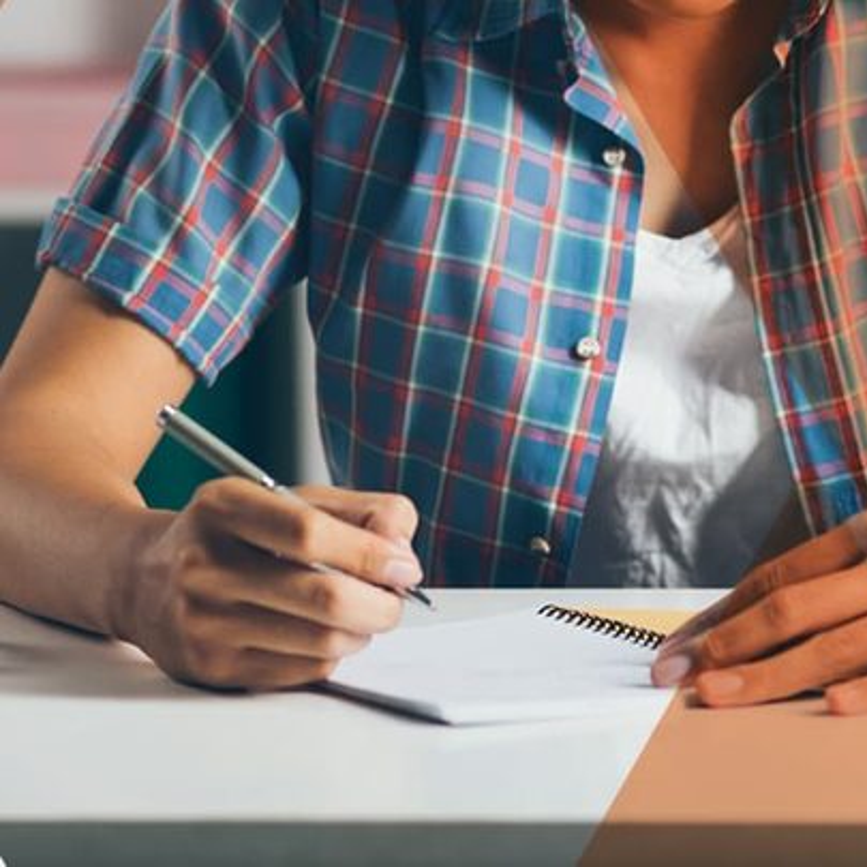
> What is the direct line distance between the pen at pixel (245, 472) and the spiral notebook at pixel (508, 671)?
about 0.14 metres
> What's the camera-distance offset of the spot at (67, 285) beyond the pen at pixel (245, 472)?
about 0.34 metres
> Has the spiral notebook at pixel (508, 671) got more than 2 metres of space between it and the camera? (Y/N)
N
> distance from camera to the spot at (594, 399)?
about 1.66 metres
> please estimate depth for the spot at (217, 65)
about 1.64 metres
